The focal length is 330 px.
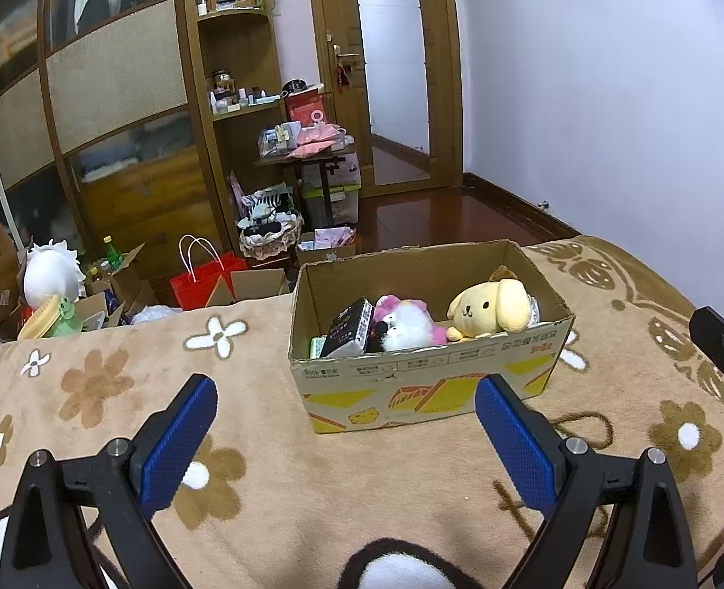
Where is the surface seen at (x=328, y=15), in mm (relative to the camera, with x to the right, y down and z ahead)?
(-166, -1543, 1315)

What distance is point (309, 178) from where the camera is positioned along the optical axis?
1492 mm

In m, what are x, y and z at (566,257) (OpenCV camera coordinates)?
(0.365, -0.062, 0.496)

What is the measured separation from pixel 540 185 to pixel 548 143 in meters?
0.25

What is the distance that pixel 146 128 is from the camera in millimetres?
1017

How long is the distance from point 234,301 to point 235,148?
0.80m

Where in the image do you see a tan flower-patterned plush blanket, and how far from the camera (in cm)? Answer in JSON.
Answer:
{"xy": [256, 416], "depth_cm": 31.5}

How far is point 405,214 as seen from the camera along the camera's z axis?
183.8cm

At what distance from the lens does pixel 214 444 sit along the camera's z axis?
285mm

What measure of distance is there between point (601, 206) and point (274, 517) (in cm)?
156.1

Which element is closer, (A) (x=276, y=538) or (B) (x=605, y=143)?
(A) (x=276, y=538)

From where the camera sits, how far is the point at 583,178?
1180 mm

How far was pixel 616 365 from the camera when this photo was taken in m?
0.30

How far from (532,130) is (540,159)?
0.513 ft

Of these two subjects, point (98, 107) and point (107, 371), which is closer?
point (107, 371)

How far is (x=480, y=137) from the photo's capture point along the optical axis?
72.97 inches

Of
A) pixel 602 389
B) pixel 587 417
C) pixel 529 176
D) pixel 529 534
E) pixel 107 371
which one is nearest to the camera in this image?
pixel 529 534

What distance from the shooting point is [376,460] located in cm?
26.9
